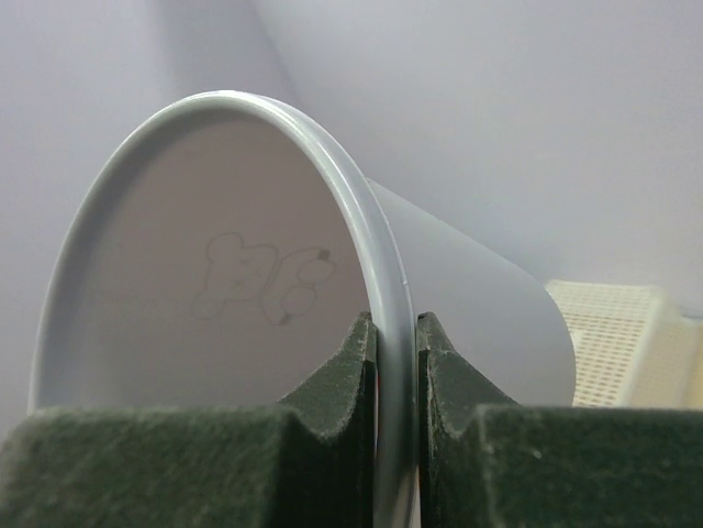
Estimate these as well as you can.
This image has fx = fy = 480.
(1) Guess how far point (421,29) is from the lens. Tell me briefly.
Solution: About 747 millimeters from the camera.
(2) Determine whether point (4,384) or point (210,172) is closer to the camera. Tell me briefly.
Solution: Looks like point (210,172).
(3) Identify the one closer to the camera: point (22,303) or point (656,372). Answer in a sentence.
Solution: That would be point (656,372).
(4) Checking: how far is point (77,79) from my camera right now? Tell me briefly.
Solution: Maybe 755 millimeters.
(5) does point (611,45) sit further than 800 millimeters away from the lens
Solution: no
